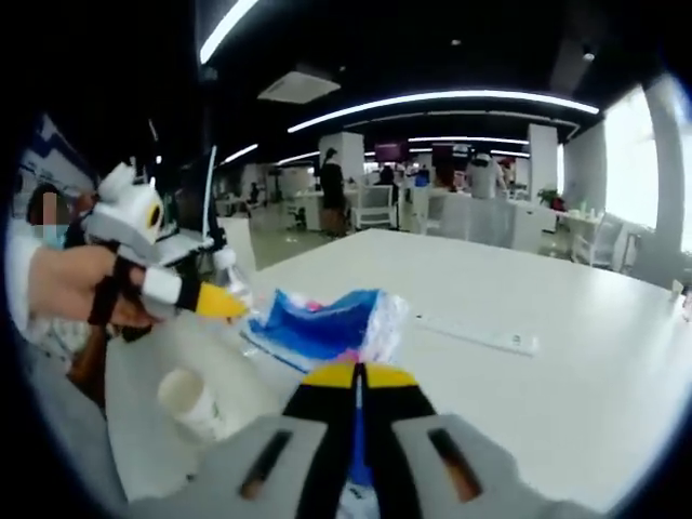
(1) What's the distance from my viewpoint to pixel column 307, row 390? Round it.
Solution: 8 centimeters.
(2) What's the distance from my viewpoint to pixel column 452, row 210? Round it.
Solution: 118 centimeters.
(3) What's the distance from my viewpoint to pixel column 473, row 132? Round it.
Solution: 436 centimeters.
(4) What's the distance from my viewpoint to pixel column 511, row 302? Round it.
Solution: 42 centimeters.
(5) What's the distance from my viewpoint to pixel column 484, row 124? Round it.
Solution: 410 centimeters.
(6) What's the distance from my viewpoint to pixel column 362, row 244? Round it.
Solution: 89 centimeters.
